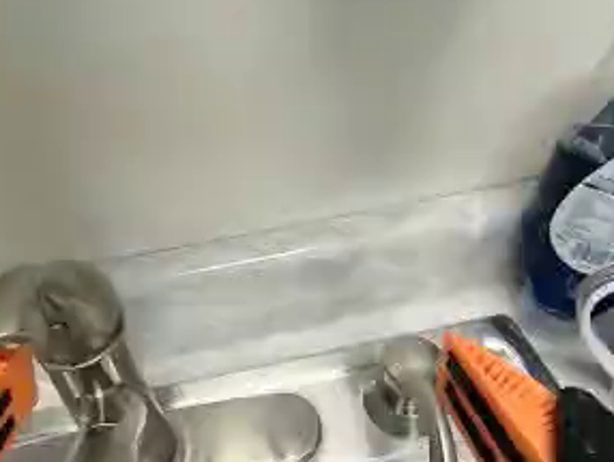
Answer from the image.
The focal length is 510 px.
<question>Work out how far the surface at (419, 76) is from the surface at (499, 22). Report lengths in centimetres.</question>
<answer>5.3 centimetres</answer>
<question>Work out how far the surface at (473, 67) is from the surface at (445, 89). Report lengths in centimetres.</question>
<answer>2.0 centimetres</answer>
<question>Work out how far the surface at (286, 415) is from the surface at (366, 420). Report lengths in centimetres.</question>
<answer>5.8 centimetres</answer>
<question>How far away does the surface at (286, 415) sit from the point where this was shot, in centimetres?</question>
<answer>37.9 centimetres</answer>
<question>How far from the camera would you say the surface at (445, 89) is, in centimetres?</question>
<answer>34.7 centimetres</answer>
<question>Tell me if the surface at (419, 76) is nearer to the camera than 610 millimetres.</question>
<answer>yep</answer>
